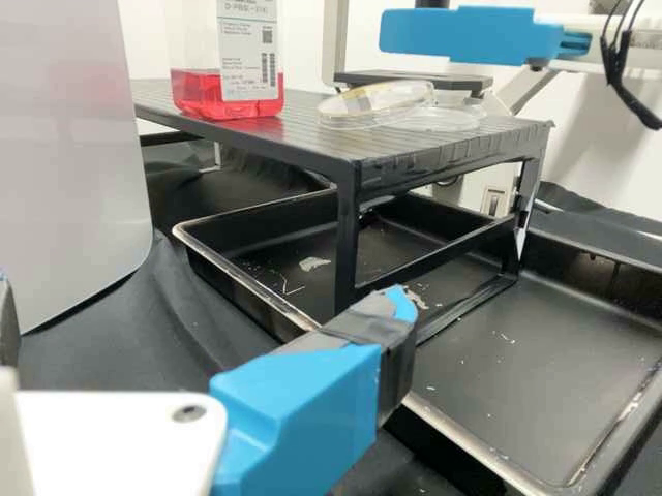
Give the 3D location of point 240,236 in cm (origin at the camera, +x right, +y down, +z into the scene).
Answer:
(-9.1, -1.4, 47.5)

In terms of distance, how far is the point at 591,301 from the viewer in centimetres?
40.9

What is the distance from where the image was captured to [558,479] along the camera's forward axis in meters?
0.244

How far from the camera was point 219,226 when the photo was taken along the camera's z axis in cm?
45.5

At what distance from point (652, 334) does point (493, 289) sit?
4.71 inches

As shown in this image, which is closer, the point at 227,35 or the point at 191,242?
the point at 227,35

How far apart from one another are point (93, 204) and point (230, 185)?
1.132 ft

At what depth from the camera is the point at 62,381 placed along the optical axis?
0.988ft

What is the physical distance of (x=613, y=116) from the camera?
62.8 centimetres

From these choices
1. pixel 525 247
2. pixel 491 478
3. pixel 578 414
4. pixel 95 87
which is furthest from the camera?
pixel 525 247

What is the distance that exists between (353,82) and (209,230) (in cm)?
28.7

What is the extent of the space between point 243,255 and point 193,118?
16.1 centimetres

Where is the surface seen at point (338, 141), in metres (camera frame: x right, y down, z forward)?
(0.006, -0.068, 0.286)

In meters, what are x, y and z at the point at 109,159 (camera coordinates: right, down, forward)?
(-0.174, -0.072, 0.370)

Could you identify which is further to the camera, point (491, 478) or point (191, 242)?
point (191, 242)

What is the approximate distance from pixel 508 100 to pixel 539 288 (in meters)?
0.276

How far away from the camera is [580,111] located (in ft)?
2.148

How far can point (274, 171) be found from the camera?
29.93 inches

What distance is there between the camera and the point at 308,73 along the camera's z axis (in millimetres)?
1007

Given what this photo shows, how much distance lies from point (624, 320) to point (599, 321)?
0.022 m

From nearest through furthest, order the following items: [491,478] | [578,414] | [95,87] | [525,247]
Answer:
[491,478]
[578,414]
[95,87]
[525,247]

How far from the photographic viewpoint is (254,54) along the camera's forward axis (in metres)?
0.346

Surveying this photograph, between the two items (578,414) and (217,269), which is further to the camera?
(217,269)
